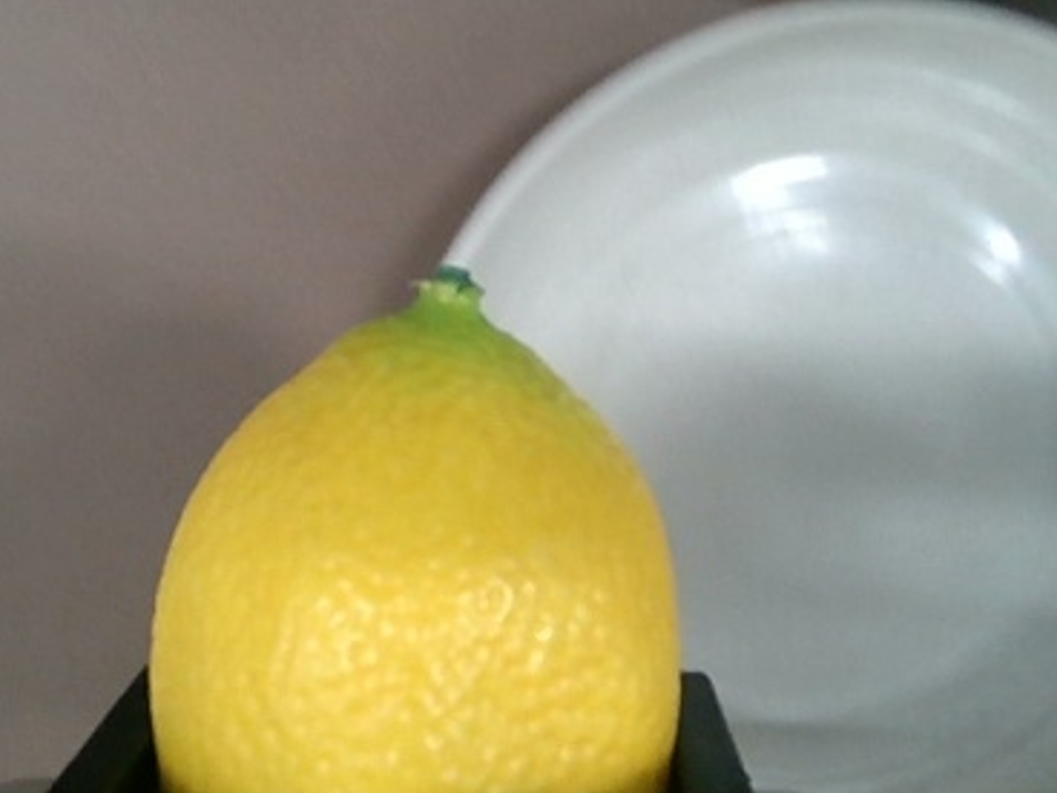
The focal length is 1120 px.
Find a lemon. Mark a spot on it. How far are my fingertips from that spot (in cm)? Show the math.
Where the fingertips would meet: at (424, 752), depth ≈ 16.4 cm
Lemon: at (412, 670), depth ≈ 11.6 cm
Ahead = object depth − fingertip depth = 11.6 − 16.4 = -4.8 cm
Right of the fingertips ≈ 0.2 cm
Down from the fingertips ≈ -2.7 cm
Total distance = √(ahead² + right² + down²) = √((-4.8)² + 0.2² + (-2.7)²) = 5.5 cm
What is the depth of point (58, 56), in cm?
23.3
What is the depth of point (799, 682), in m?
0.255
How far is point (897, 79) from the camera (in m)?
0.230
